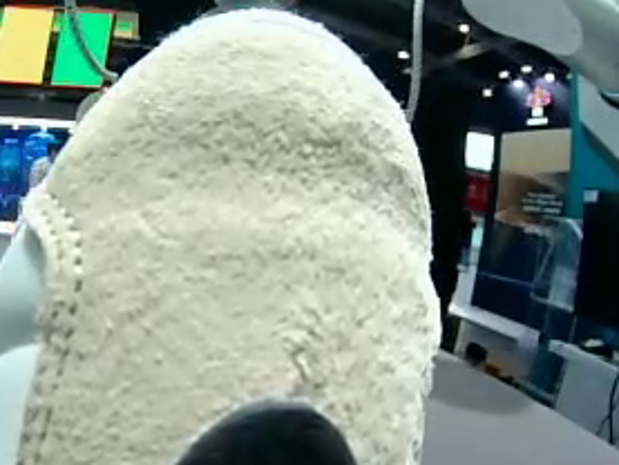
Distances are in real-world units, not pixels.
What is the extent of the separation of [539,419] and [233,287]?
363mm

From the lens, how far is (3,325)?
0.174 feet

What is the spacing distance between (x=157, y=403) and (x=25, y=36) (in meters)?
6.597

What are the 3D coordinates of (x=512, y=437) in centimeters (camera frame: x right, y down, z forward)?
(14.5, 12.4, 27.7)

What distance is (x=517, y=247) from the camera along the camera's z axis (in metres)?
4.824

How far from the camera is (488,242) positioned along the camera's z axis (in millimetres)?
5339

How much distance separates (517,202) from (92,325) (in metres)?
5.454

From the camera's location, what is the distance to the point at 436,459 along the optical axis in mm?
221

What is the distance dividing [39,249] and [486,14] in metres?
0.529

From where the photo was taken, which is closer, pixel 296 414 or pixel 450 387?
pixel 296 414

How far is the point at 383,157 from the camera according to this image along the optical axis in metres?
0.070

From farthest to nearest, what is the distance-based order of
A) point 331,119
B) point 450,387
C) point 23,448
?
1. point 450,387
2. point 331,119
3. point 23,448

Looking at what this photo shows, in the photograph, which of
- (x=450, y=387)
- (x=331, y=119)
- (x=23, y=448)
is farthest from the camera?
(x=450, y=387)

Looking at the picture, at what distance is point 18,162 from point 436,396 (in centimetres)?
639.2

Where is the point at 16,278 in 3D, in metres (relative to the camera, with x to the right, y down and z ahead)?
(-0.038, 0.005, 0.054)

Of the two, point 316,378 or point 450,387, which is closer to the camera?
point 316,378

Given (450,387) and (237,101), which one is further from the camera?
(450,387)

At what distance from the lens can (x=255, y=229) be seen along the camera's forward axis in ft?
0.191

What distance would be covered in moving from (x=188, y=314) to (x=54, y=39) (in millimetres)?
6651

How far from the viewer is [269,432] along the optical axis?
0.163 feet

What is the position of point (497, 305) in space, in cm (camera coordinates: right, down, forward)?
(217.1, 69.8, 506.2)

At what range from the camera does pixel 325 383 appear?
5.6 centimetres

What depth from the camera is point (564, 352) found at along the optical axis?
109.3 cm
